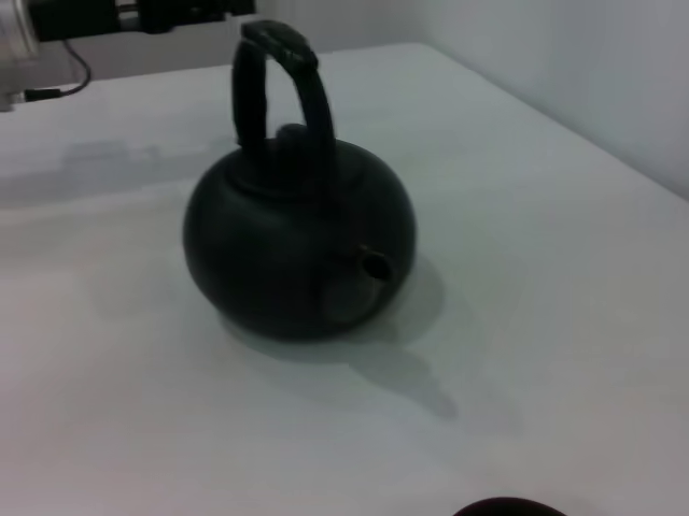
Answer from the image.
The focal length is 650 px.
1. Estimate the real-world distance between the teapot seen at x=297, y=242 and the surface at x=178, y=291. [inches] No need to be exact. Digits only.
5
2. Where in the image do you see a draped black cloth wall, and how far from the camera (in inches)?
not in this picture
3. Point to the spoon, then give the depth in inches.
spoon not found
